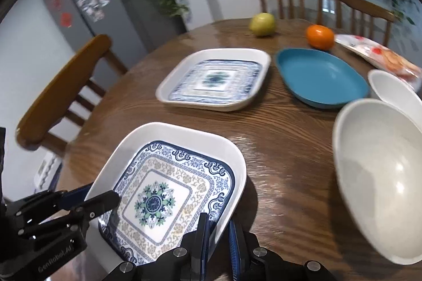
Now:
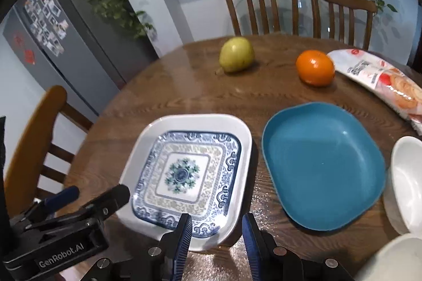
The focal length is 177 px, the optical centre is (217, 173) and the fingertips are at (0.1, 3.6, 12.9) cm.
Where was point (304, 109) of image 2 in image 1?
[305, 52]
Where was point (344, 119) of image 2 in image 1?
[336, 62]
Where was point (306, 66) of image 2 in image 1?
[313, 33]
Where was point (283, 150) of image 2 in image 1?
[289, 73]
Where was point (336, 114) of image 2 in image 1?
[330, 59]
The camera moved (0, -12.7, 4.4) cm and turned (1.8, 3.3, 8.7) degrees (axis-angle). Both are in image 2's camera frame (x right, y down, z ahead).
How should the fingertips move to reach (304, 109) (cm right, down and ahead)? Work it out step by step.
Match in image 1: (305, 52)
Lens distortion: too large to triangulate
Depth ≈ 17.1 cm
Right of the camera ≈ 9.7 cm
Down from the camera ≈ -7.1 cm
Offset = (right, down, depth) − fingertips = (9.7, -7.1, 17.1) − (0.1, 3.6, 12.9) = (9.6, -10.7, 4.2) cm
Would the fingertips close on that exact spot? no
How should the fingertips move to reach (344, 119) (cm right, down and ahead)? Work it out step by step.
Match in image 1: (336, 62)
Lens distortion: too large to triangulate
Depth ≈ 16.0 cm
Right of the camera ≈ 14.7 cm
Down from the camera ≈ -6.3 cm
Offset = (right, down, depth) − fingertips = (14.7, -6.3, 16.0) − (0.1, 3.6, 12.9) = (14.6, -9.9, 3.1) cm
Would the fingertips close on that exact spot? no
